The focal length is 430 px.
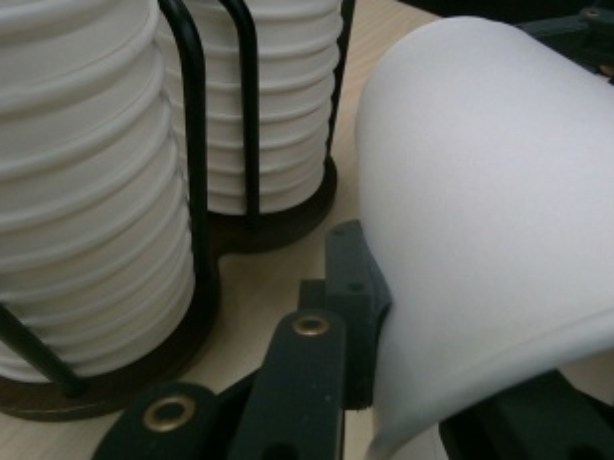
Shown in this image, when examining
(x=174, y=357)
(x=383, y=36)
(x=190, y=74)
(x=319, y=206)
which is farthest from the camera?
(x=383, y=36)

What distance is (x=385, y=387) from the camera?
7.4cm

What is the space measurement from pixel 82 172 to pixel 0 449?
12.0 centimetres

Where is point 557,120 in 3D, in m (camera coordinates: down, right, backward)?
(-0.020, 0.045, -0.075)

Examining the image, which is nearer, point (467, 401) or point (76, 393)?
point (467, 401)

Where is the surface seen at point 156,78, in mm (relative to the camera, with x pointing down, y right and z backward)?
(-40, -39, -114)

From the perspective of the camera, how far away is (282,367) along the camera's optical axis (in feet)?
0.204

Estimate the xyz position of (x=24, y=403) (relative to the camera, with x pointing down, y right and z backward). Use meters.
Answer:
(0.062, -0.100, -0.158)

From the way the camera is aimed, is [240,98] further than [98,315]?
Yes

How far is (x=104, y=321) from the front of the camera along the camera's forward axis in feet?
0.472

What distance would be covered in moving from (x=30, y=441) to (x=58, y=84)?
0.138 meters

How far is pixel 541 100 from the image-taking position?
0.081m

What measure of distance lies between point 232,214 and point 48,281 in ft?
0.338

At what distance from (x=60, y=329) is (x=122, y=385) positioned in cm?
3.9

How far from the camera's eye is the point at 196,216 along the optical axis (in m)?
0.168

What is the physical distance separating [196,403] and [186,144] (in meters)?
0.104

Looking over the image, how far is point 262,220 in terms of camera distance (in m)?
0.220

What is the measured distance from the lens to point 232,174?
0.196 m

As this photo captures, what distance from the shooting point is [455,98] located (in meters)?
0.092

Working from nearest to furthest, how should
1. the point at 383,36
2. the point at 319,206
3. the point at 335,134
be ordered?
the point at 319,206
the point at 335,134
the point at 383,36

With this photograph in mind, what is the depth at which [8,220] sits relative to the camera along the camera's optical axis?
9.8cm

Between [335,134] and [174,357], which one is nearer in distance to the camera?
[174,357]
